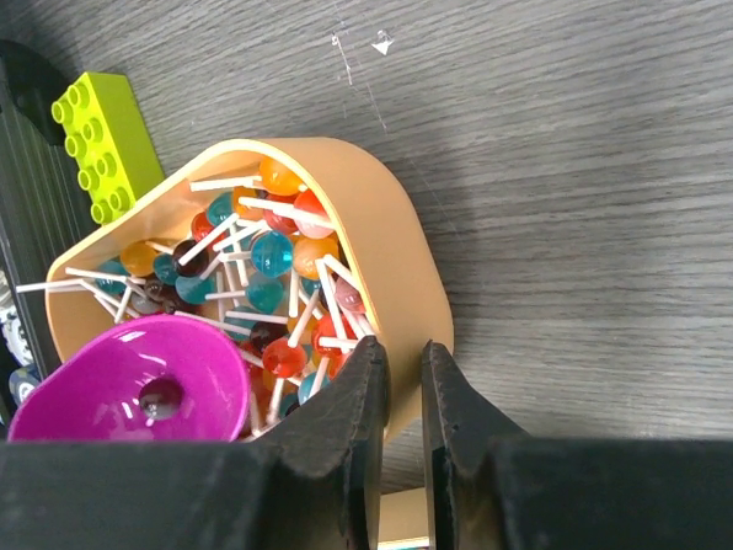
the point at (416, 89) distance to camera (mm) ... 172
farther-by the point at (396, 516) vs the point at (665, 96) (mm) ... 47
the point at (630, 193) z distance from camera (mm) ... 142
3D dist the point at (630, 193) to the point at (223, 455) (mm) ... 140
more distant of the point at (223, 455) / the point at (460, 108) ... point at (460, 108)
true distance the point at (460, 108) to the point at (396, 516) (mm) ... 136
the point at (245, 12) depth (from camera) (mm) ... 206
